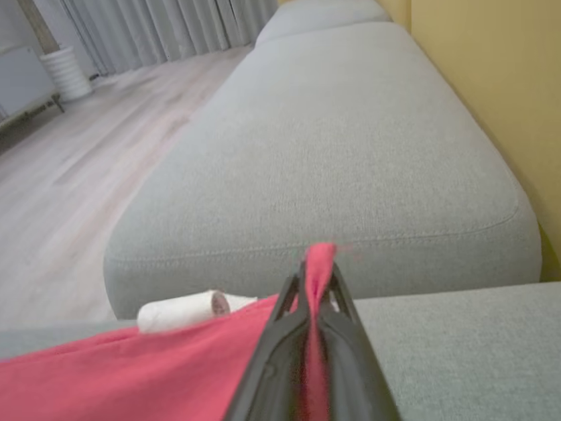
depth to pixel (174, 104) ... 2.15 meters
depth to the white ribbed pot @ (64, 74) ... 2.75 meters
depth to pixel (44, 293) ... 0.95 meters
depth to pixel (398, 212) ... 0.35 meters
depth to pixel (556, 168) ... 0.36 meters
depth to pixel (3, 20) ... 2.61 meters
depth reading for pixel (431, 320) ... 0.22 meters
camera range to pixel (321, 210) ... 0.38 meters
